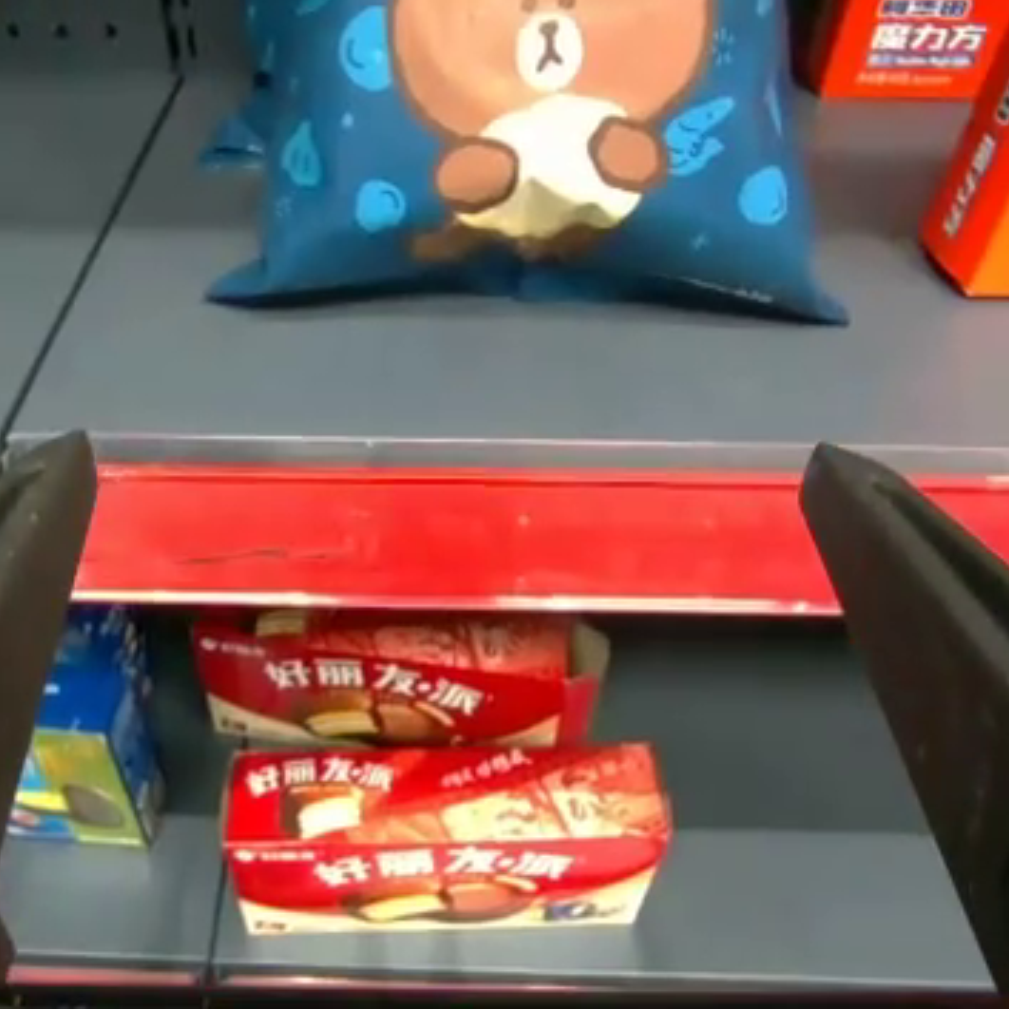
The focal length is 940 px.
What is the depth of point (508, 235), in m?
0.270
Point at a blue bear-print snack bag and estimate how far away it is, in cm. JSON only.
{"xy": [537, 143], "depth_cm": 25.3}
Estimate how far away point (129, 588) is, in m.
0.269
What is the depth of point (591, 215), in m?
0.262
